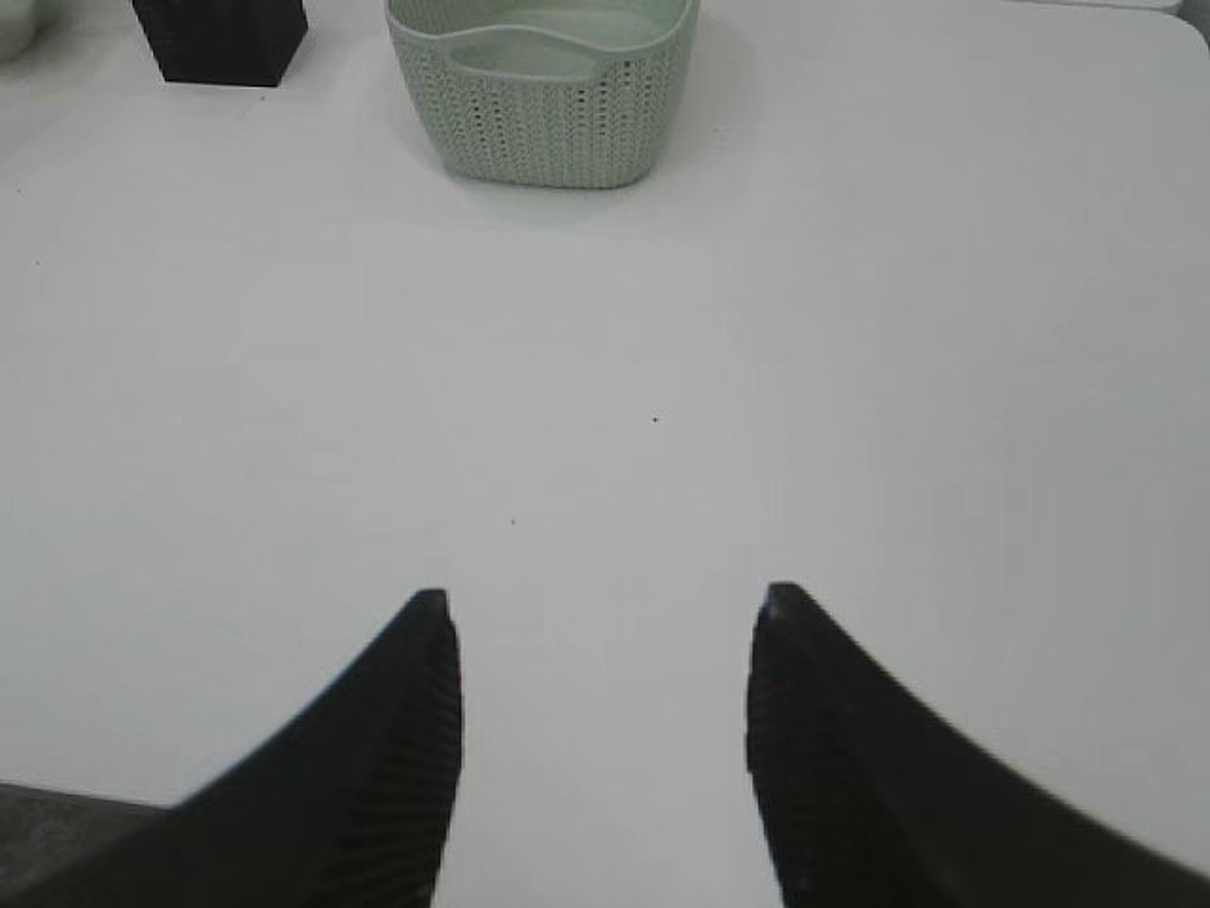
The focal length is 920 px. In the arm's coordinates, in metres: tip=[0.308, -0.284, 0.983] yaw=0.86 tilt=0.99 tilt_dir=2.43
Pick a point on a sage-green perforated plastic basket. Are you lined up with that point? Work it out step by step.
Sage-green perforated plastic basket: pixel (539, 93)
Going straight down, the gripper lands at: (584, 852)
Error right in the image ≈ -0.021 m
Error up in the image ≈ 0.330 m
Image right, in the arm's axes = (cos(yaw), sin(yaw)) = (cos(0.86), sin(0.86)) = (0.652, 0.758)
Image up, in the arm's axes = (-sin(yaw), cos(yaw)) = (-0.758, 0.652)
Move = error right × image right + error up × image up = -0.021 × (0.652, 0.758) + 0.330 × (-0.758, 0.652) = (-0.264, 0.199) m
New position = tip + move = (0.308, -0.284) + (-0.264, 0.199) = (0.044, -0.085) m
Length of the move = √((-0.264)² + 0.199²) = 0.331 m
Lined up (within 0.02 m)? 0.331 ≥ 0.02, so no
